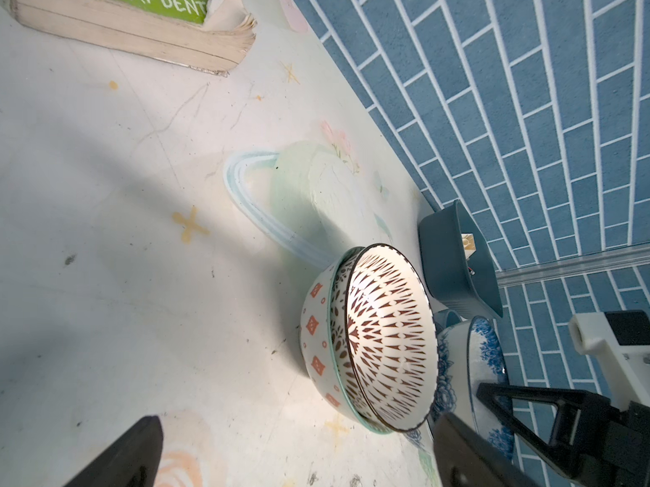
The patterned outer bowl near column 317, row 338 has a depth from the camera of 17 cm.
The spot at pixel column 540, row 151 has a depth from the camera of 54 cm.
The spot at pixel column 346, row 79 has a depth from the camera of 43 cm.
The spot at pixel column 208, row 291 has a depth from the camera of 17 cm.
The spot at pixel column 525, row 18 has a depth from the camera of 39 cm.
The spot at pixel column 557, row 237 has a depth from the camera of 72 cm.
